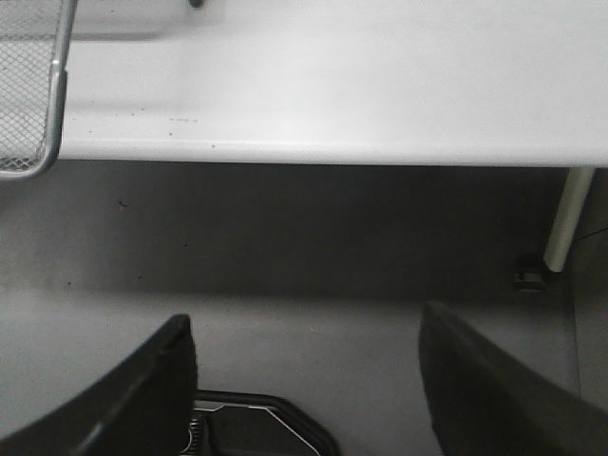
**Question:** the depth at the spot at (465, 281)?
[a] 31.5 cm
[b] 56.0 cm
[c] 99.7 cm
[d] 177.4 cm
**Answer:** c

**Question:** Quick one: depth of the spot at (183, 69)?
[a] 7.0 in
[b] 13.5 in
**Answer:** b

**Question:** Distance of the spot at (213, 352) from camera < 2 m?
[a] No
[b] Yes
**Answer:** b

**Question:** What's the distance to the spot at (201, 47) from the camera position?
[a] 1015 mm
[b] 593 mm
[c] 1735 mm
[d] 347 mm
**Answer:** d

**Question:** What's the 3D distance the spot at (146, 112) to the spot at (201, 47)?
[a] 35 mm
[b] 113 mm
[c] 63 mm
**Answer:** c

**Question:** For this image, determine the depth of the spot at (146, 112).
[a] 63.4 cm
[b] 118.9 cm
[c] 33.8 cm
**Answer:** c

